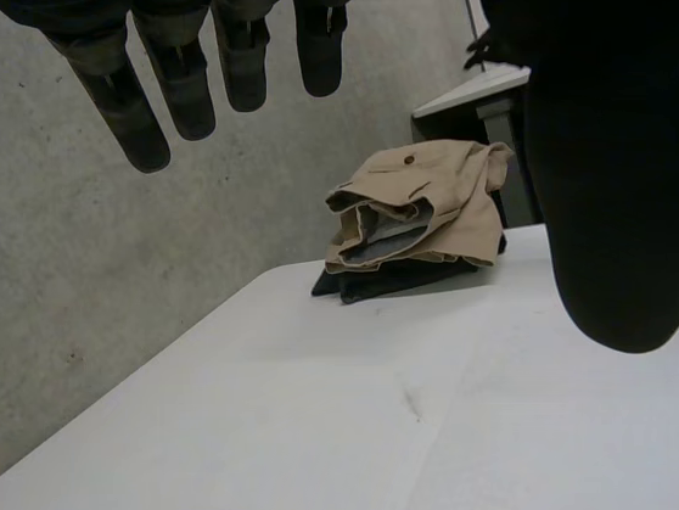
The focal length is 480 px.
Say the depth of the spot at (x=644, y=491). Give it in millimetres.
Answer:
Roughly 278 mm from the viewpoint.
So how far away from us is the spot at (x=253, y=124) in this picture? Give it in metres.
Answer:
About 1.061 m from the camera.
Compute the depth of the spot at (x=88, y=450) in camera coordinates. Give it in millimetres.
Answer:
I'd say 558 mm.
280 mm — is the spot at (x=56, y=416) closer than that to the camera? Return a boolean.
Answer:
False
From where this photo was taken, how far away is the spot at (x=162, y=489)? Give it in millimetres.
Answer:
435 mm.
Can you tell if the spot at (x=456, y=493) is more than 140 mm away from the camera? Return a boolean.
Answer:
True
